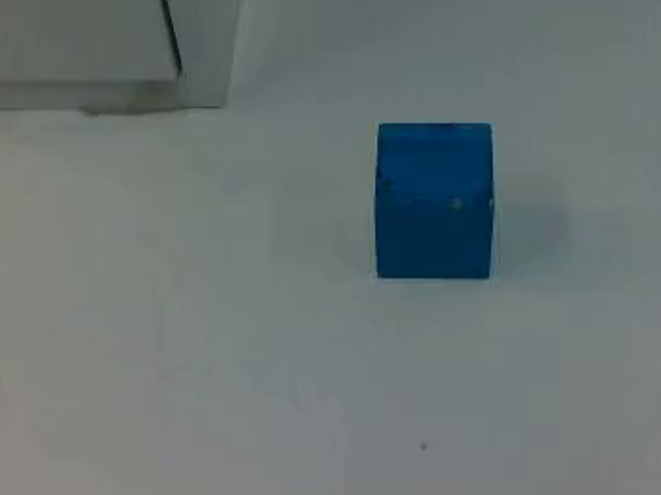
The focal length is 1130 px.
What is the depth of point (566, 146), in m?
0.562
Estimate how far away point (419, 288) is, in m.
0.507
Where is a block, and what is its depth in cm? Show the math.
Pixel: (435, 198)
Edges: (434, 124), (434, 279)
Size in pixels = 279 - 124 = 155 px
Real size ≈ 6.9 cm
Distance = focal length * real size / size in pixels = 1130 * 6.9 / 155 = 50.3 cm
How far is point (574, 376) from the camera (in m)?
0.476
